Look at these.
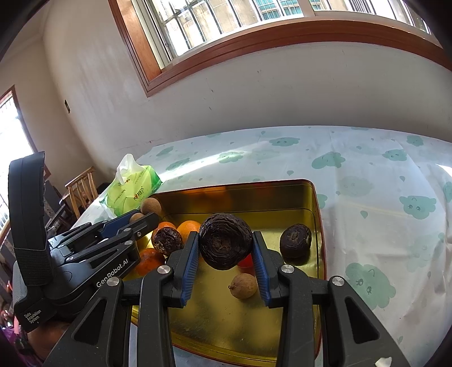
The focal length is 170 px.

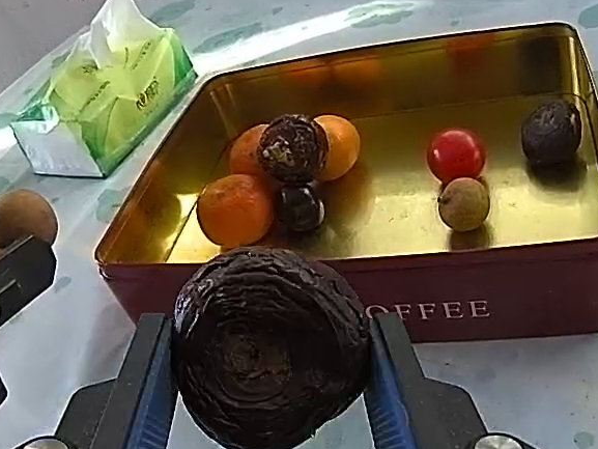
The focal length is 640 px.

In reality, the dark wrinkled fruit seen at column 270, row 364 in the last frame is 3.7 cm wide.
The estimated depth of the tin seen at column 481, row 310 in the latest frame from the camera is 23.4 cm.
